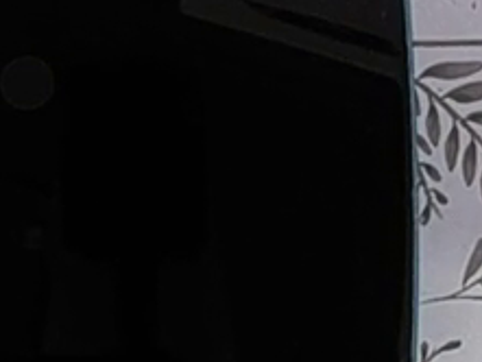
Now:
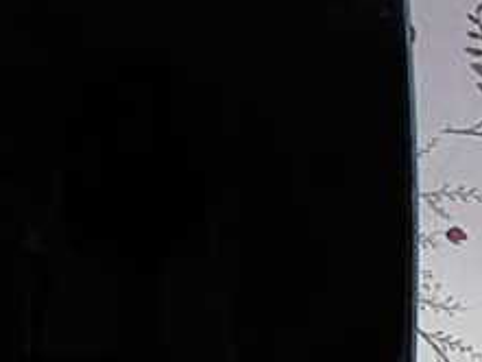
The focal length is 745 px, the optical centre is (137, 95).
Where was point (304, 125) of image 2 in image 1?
moved
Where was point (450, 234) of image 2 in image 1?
hidden
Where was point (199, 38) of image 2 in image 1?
moved
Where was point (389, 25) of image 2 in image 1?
moved
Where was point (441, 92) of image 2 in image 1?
out of view
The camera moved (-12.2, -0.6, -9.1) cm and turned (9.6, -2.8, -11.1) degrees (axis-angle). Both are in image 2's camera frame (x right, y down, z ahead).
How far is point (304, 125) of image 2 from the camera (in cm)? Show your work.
Match in image 1: it moved, so can't triangulate
Depth by eye ≈ 8.9 cm
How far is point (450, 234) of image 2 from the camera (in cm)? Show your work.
Match in image 1: hidden, so can't triangulate
Depth by eye ≈ 22.7 cm
